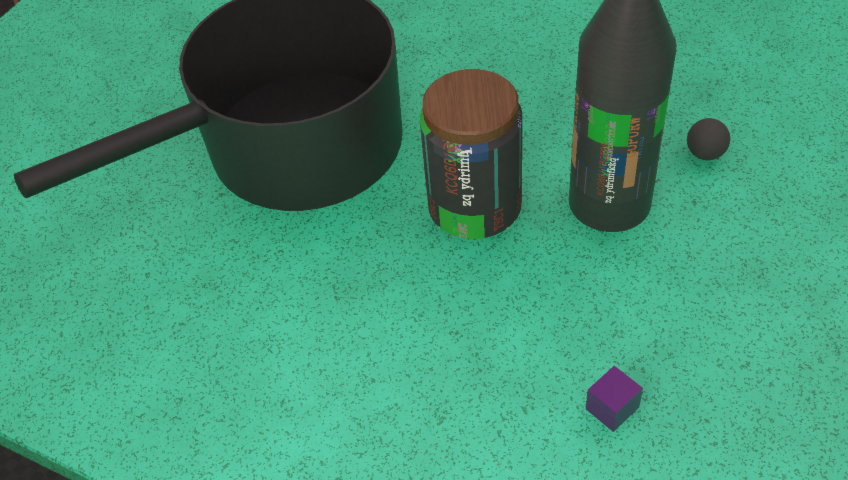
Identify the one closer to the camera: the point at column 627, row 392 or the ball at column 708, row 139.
The point at column 627, row 392.
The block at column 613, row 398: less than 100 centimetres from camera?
Yes.
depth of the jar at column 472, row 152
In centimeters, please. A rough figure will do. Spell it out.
Eighty-three centimetres.
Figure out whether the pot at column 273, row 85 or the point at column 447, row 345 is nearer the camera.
The point at column 447, row 345.
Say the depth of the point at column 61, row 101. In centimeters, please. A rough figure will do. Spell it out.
One hundred eight centimetres.
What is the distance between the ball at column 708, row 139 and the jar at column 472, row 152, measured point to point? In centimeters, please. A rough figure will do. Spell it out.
Twenty-five centimetres.
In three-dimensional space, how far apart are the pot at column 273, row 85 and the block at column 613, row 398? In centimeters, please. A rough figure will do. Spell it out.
Fifty-one centimetres.
